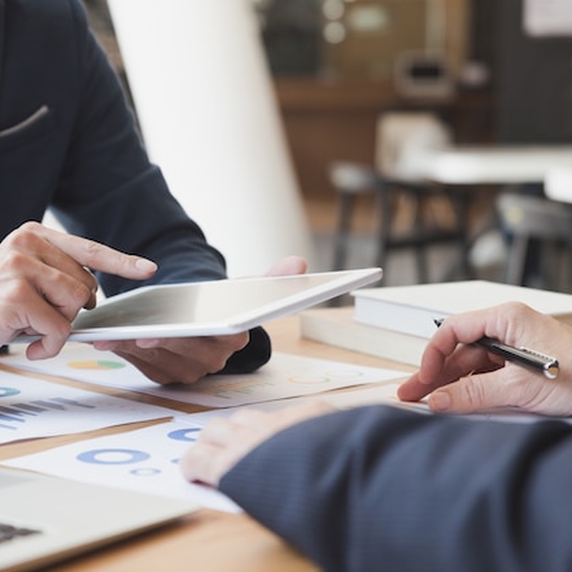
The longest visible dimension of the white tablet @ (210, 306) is 0.24 metres.
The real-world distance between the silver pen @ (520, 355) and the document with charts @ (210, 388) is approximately 0.24 metres.
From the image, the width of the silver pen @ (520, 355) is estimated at 0.01 metres.
